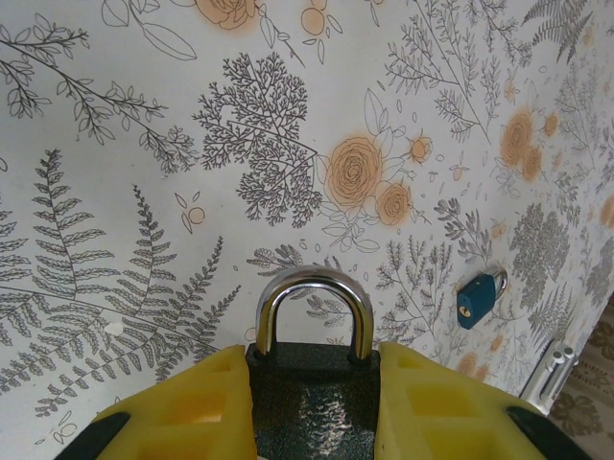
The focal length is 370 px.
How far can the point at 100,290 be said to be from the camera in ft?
0.486

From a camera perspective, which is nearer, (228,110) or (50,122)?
(50,122)

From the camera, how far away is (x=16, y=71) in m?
0.116

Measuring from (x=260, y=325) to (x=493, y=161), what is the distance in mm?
266

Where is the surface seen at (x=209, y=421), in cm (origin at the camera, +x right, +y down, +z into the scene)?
(-2.0, 3.7, 7.3)

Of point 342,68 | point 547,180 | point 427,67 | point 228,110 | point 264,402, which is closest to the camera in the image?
point 264,402

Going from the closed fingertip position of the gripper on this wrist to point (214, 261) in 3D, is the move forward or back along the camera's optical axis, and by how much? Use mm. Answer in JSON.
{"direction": "forward", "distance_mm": 80}

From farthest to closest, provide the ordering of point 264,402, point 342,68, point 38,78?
point 342,68
point 38,78
point 264,402

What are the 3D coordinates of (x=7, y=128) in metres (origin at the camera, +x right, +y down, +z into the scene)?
(-0.097, -0.033, 0.118)

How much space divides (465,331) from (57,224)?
32.6 cm

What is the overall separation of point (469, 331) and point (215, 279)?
0.266 meters

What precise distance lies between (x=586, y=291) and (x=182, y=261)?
57.9 cm

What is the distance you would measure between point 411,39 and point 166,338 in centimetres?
20.1

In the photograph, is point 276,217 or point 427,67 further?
point 427,67

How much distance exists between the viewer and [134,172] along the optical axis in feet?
0.472

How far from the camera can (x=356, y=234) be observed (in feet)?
0.734

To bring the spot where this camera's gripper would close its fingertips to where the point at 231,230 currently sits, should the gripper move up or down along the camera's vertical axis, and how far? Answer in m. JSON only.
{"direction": "up", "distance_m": 0.034}

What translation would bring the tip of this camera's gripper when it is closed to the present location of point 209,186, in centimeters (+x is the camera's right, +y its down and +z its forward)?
(-4.6, -5.4, 6.9)

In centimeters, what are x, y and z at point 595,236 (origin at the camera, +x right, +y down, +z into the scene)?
(37.0, 0.7, 48.1)

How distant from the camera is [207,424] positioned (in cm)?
6.1

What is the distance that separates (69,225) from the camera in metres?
0.136

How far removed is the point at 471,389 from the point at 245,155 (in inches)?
5.20

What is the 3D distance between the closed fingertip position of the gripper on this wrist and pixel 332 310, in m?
0.137

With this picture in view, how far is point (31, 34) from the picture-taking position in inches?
4.55

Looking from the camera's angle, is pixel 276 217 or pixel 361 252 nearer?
pixel 276 217

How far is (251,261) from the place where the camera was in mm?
186

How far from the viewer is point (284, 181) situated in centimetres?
18.4
